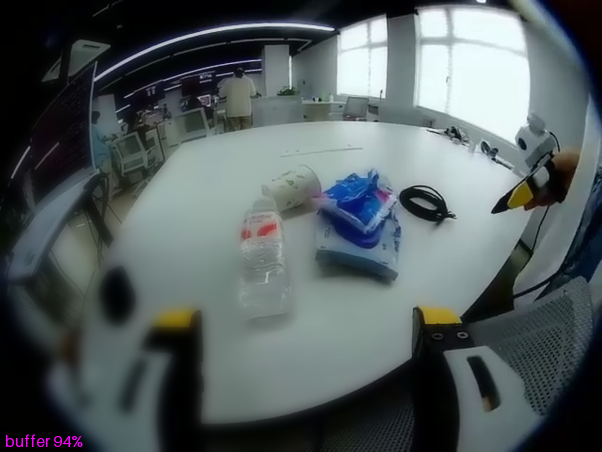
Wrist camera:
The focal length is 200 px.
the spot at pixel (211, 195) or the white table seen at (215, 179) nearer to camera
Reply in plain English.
Going with the spot at pixel (211, 195).
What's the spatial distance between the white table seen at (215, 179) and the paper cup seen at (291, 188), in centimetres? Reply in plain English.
Estimated: 26.5 centimeters.
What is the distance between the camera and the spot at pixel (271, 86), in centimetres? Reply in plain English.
Looks like 465.4 centimeters.
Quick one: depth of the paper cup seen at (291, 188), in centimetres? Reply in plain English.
31.0 centimeters, roughly.
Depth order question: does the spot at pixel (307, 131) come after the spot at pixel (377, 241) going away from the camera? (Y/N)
Y
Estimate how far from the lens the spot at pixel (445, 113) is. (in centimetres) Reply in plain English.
184.3 centimeters.
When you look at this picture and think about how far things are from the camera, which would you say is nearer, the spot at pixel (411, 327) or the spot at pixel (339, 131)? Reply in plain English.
The spot at pixel (411, 327) is nearer the lens.
